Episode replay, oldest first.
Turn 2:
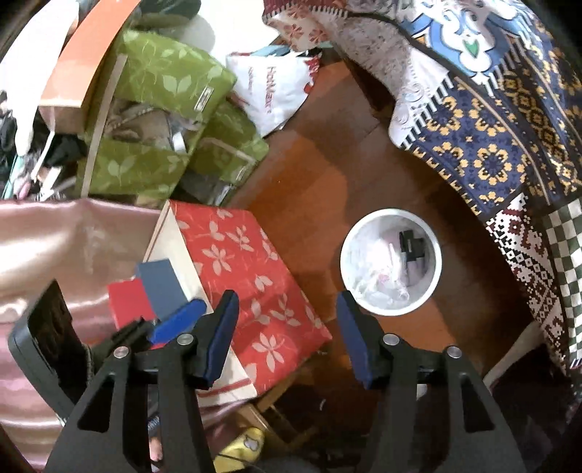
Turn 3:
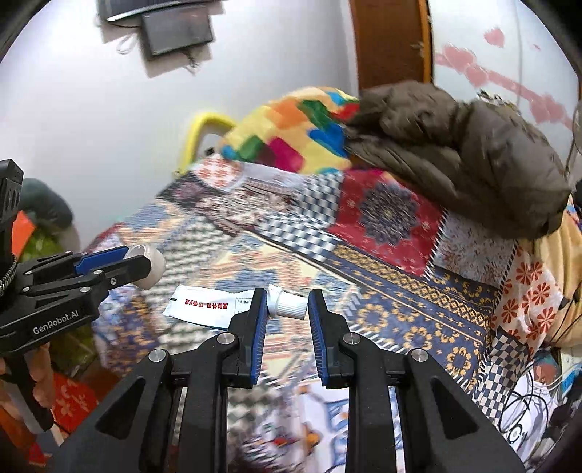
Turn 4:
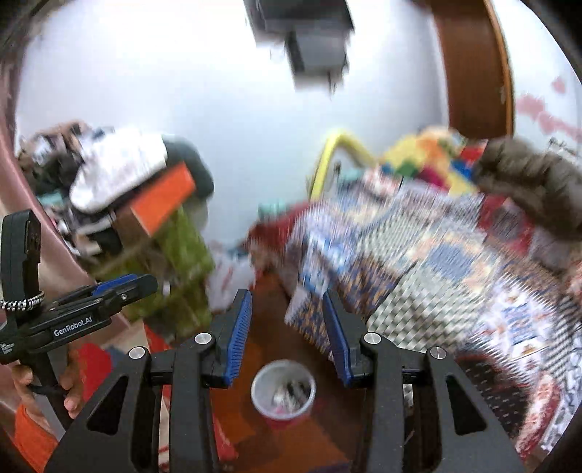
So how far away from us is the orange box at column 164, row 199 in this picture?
585 mm

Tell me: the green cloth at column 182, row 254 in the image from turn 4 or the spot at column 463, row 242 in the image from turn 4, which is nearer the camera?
The spot at column 463, row 242 in the image from turn 4

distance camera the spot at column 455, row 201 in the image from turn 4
577 mm

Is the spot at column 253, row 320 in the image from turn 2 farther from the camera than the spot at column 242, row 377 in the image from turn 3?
Yes

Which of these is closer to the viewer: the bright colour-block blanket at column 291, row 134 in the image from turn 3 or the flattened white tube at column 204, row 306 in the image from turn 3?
The flattened white tube

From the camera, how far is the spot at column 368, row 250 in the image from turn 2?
490 mm

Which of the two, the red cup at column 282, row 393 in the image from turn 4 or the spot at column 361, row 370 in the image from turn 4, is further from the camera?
The red cup at column 282, row 393 in the image from turn 4

